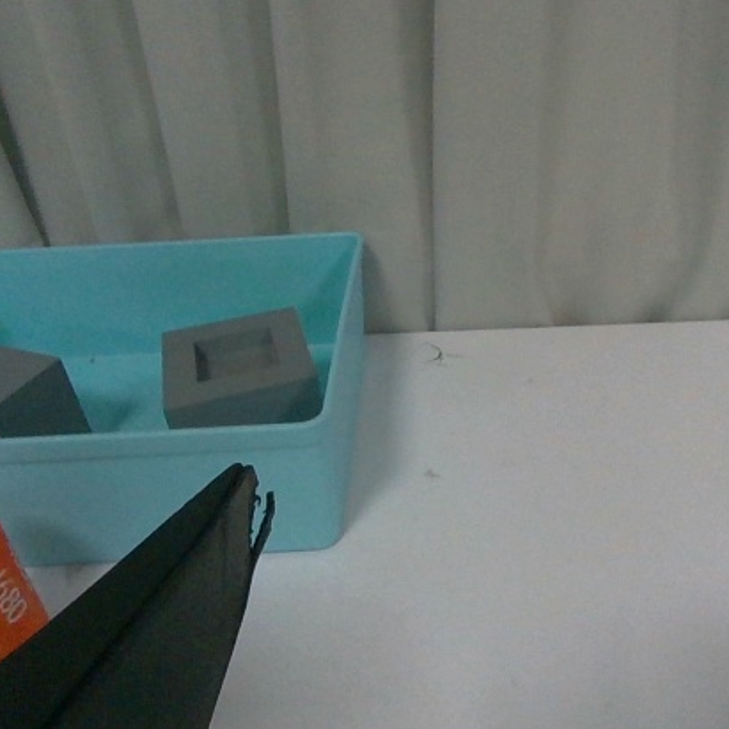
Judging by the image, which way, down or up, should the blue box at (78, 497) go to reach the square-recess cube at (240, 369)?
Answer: Up
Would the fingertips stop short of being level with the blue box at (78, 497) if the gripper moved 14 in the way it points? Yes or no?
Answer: No
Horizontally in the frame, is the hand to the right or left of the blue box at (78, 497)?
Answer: Right
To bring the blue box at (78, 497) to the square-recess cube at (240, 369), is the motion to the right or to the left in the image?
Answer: Right
